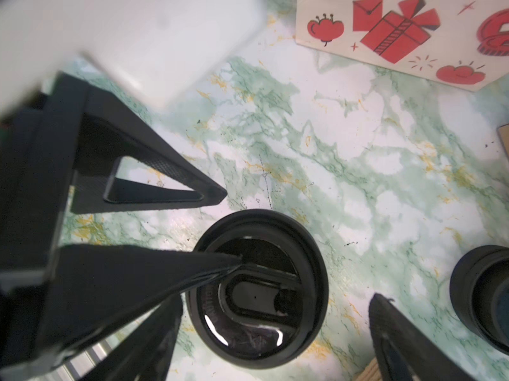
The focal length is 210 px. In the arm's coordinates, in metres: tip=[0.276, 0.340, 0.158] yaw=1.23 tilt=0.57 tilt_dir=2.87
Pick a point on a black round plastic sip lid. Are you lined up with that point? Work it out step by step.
Black round plastic sip lid: pixel (257, 314)
Spot straight below the gripper: (273, 286)
Gap right in the image: about -0.009 m
Gap up in the image: about -0.014 m
Image right, in the arm's axes = (cos(yaw), sin(yaw)) = (cos(1.23), sin(1.23)) = (0.334, 0.942)
Image up, in the arm's axes = (-sin(yaw), cos(yaw)) = (-0.942, 0.334)
Move = gap right * image right + gap up * image up = -0.009 * (0.334, 0.942) + (-0.014) * (-0.942, 0.334) = (0.010, -0.013) m
Goal = tip + move = (0.276, 0.340) + (0.010, -0.013) = (0.286, 0.327) m
Distance to move = sqrt(0.010^2 + (-0.013)^2) = 0.016 m
Lined up (within 0.02 m)? 0.016 < 0.02, so yes
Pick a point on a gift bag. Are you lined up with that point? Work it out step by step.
Gift bag: pixel (457, 43)
Spot straight below the gripper: (273, 286)
Gap right in the image: about 0.161 m
Gap up in the image: about 0.177 m
Image right, in the arm's axes = (cos(yaw), sin(yaw)) = (cos(1.23), sin(1.23)) = (0.334, 0.942)
Image up, in the arm's axes = (-sin(yaw), cos(yaw)) = (-0.942, 0.334)
Move = gap right * image right + gap up * image up = 0.161 * (0.334, 0.942) + 0.177 * (-0.942, 0.334) = (-0.113, 0.211) m
Goal = tip + move = (0.276, 0.340) + (-0.113, 0.211) = (0.163, 0.551) m
Distance to move = sqrt((-0.113)^2 + 0.211^2) = 0.239 m
Lined up (within 0.02 m)? 0.239 >= 0.02, so no
